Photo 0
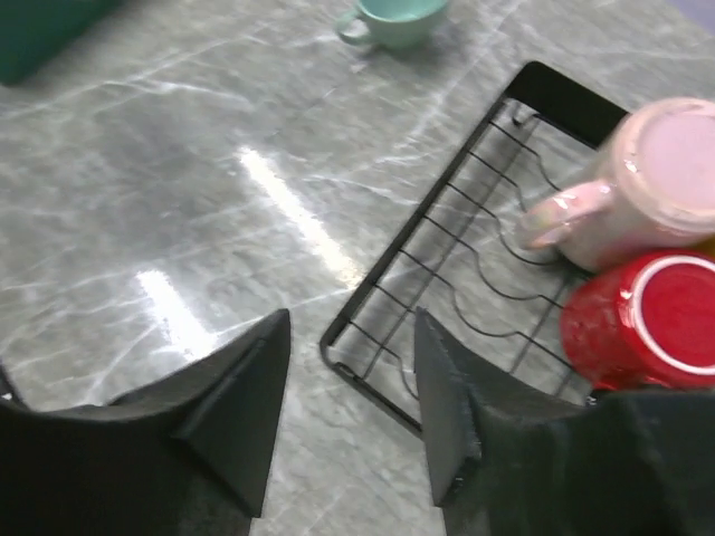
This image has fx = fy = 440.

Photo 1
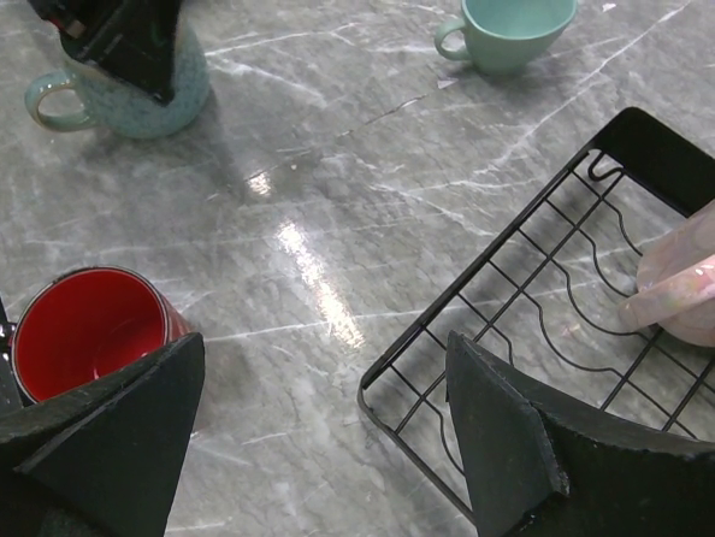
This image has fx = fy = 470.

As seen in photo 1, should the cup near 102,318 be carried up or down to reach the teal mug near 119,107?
Up.

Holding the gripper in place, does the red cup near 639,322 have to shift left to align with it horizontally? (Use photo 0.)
Yes.

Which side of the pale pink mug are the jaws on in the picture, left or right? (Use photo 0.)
Left.

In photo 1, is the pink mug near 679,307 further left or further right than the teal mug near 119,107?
Right.

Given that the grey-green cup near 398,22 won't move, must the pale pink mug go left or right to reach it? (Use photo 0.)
Left.

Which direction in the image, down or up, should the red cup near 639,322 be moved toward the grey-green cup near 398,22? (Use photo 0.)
Up.

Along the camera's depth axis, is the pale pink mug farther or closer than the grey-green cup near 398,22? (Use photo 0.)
Closer.

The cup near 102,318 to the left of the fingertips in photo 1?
Yes.

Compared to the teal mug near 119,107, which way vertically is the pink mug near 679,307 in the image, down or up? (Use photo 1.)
Down.

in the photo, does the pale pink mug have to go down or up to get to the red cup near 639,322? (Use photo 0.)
Down.

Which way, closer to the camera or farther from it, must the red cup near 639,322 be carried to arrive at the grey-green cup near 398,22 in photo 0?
Farther.

